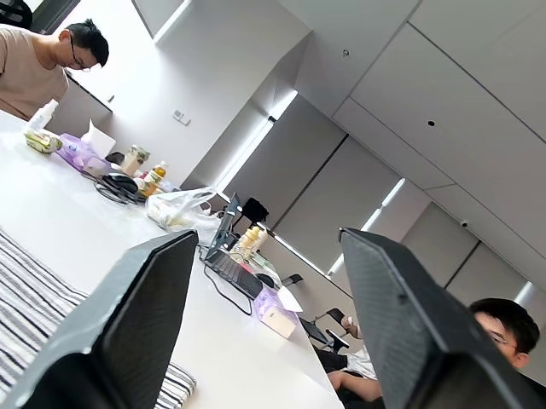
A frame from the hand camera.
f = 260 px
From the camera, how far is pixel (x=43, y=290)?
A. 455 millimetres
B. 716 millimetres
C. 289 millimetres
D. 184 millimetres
C
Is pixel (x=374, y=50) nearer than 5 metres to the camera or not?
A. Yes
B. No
A
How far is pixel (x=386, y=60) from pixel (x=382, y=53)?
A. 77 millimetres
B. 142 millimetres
A
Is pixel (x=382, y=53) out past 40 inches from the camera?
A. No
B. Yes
B
